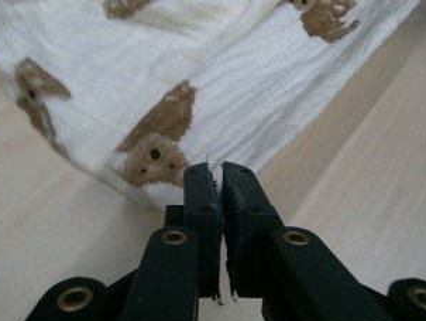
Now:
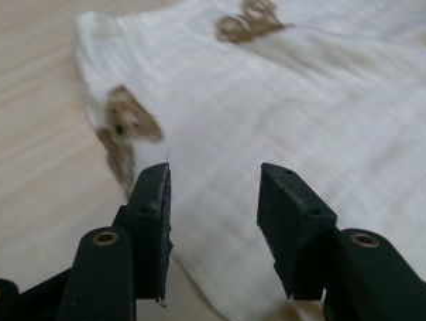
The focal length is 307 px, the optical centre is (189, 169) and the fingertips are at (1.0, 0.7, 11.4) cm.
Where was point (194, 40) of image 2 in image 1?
[88, 20]
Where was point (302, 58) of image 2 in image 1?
[177, 20]
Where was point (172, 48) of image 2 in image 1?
[69, 29]
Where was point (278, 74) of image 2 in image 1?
[160, 35]
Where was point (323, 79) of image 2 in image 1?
[198, 33]
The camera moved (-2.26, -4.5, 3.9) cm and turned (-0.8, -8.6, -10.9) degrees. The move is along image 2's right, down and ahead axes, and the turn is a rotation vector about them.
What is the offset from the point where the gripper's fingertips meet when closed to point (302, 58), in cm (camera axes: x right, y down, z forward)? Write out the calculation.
In image 1: (177, 20)
Lens distortion: small
With the camera's turn undone = (177, 20) rotated by (0.8, 8.6, 10.9) degrees = (253, 18)
Parallax in x = 253 − 302 = -49 px
Pixels from centre = 253 − 189 = 64 px
Depth = (focal length × move right − pixels from centre × move ahead) ÷ parallax = (307 × (-2.26) − 64 × 3.9) ÷ (-49) = (-693.82 − 249.6) ÷ (-49) = -943.42 ÷ (-49) = 19.3 cm
Right of the camera = (x − centre x) × depth ÷ focal length = (302 − 189) × 19.3 ÷ 307 = 7.1 cm
Down from the camera = (y − centre y) × depth ÷ focal length = (58 − 169) × 19.3 ÷ 307 = -7.0 cm
From the fingertips = (right, down, depth) − fingertips = (7.1, -7.0, 19.3) − (1.0, 0.7, 11.4) = (6.1, -7.7, 7.9) cm
Between the fingers? no
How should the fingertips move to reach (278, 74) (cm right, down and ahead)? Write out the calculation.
In image 1: (160, 35)
Lens distortion: small
With the camera's turn undone = (160, 35) rotated by (0.8, 8.6, 10.9) degrees = (232, 31)
Parallax in x = 232 − 278 = -46 px
Pixels from centre = 232 − 189 = 43 px
Depth = (focal length × move right − pixels from centre × move ahead) ÷ parallax = (307 × (-2.26) − 43 × 3.9) ÷ (-46) = (-693.82 − 167.7) ÷ (-46) = -861.52 ÷ (-46) = 18.7 cm
Right of the camera = (x − centre x) × depth ÷ focal length = (278 − 189) × 18.7 ÷ 307 = 5.4 cm
Down from the camera = (y − centre y) × depth ÷ focal length = (74 − 169) × 18.7 ÷ 307 = -5.8 cm
From the fingertips = (right, down, depth) − fingertips = (5.4, -5.8, 18.7) − (1.0, 0.7, 11.4) = (4.4, -6.5, 7.3) cm
Between the fingers? no
